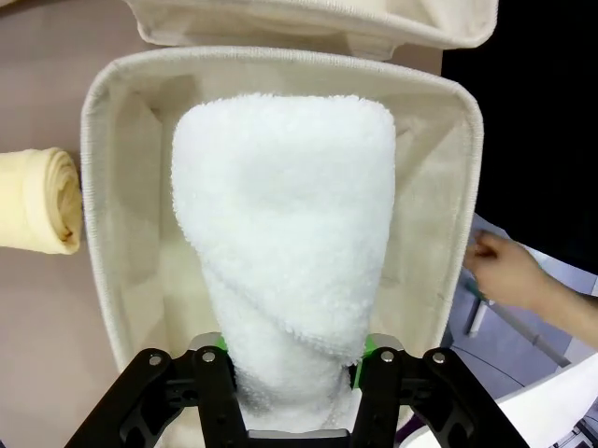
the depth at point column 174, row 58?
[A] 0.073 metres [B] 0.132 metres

[B] 0.132 metres

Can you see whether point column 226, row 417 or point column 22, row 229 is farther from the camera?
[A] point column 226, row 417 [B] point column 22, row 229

[B] point column 22, row 229

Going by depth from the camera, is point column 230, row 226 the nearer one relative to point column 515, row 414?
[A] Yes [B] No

[A] Yes

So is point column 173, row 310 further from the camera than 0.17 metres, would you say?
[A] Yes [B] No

[A] Yes

